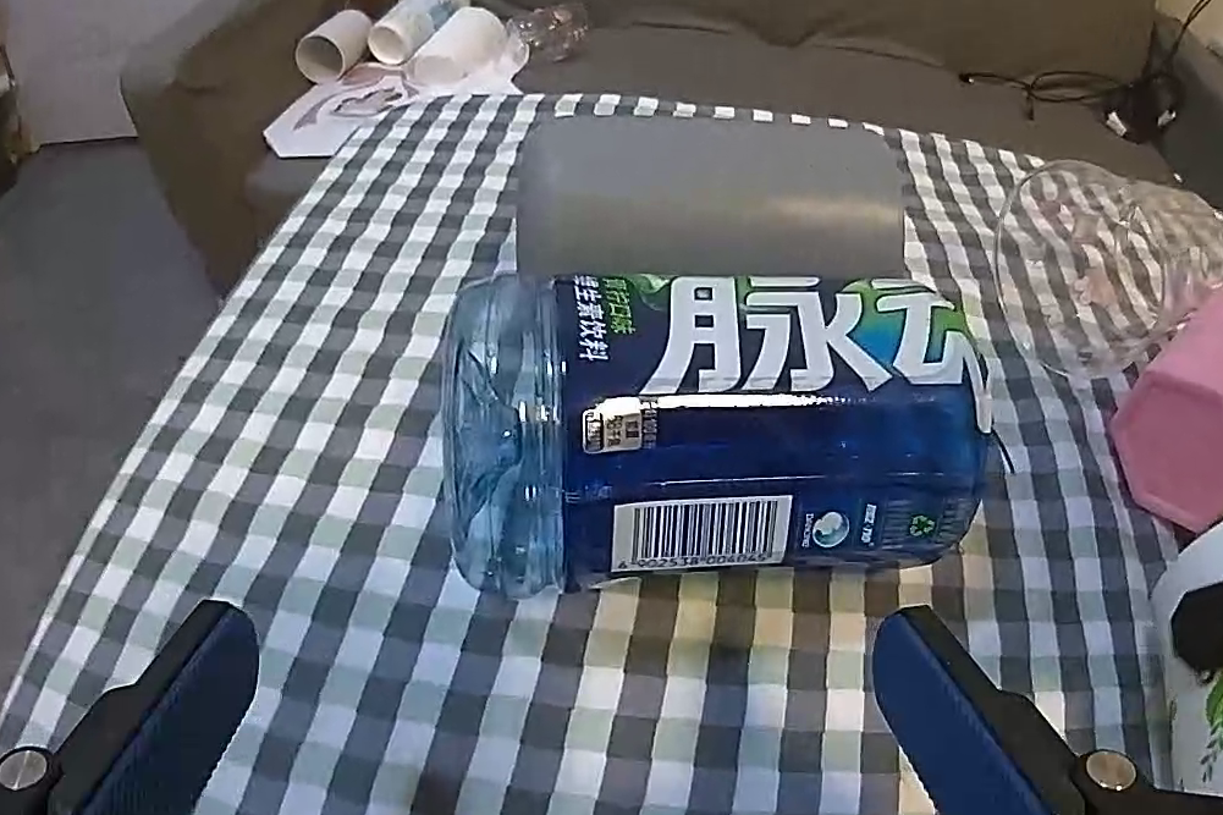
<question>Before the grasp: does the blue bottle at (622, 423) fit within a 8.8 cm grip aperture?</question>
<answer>yep</answer>
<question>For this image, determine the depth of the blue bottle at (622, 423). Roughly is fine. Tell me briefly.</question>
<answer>In this image, the depth of the blue bottle at (622, 423) is roughly 13 cm.</answer>
